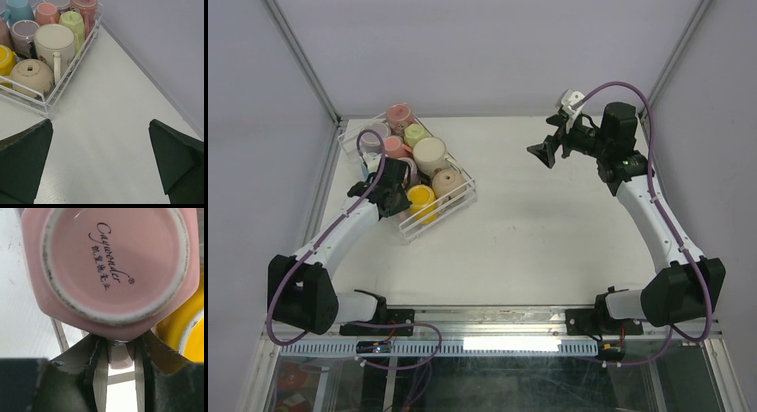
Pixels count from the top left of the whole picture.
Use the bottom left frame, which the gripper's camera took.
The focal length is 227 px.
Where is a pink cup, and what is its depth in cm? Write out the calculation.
Location: (112, 239)
Edge pixels: (23, 246), (198, 246)
Size in pixels = 198 - 23 = 175 px
True size ~ 6.8 cm
Depth = focal length * true size / size in pixels = 227 * 6.8 / 175 = 8.8 cm
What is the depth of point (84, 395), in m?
0.056
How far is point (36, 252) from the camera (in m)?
0.082
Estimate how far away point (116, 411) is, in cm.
27.7
